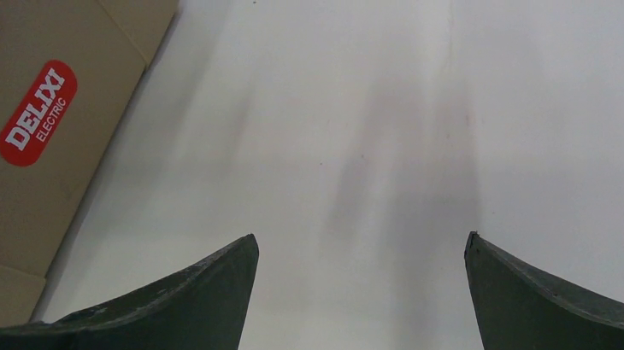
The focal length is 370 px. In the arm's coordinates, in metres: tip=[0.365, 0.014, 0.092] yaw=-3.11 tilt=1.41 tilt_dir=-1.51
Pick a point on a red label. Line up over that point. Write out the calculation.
Red label: pixel (27, 131)
Going straight down, the gripper lands at: (379, 299)
Error right in the image ~ -0.208 m
Error up in the image ~ 0.091 m
Image right, in the arm's axes = (cos(yaw), sin(yaw)) = (cos(-3.11), sin(-3.11)) = (-1.000, -0.032)
Image up, in the arm's axes = (-sin(yaw), cos(yaw)) = (0.032, -1.000)
Move = error right * image right + error up * image up = -0.208 * (-1.000, -0.032) + 0.091 * (0.032, -1.000) = (0.211, -0.084) m
Target = tip + move = (0.365, 0.014) + (0.211, -0.084) = (0.576, -0.070) m
Length of the move = sqrt(0.211**2 + (-0.084)**2) = 0.227 m
Lined up already (within 0.02 m)? 0.227 >= 0.02, so no
